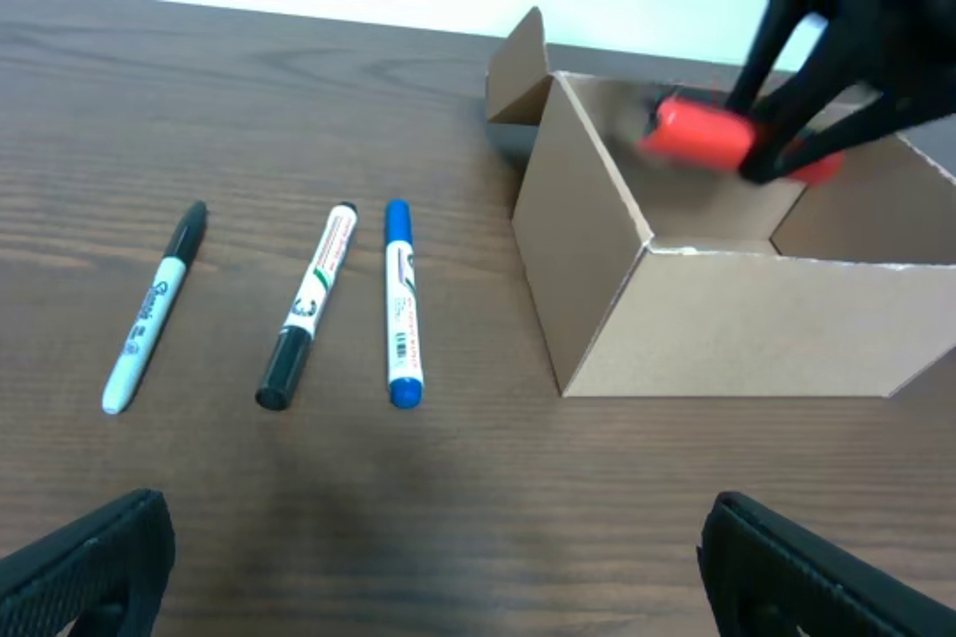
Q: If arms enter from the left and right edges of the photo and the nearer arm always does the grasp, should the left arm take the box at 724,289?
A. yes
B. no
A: B
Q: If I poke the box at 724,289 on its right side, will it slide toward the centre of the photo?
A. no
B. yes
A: B
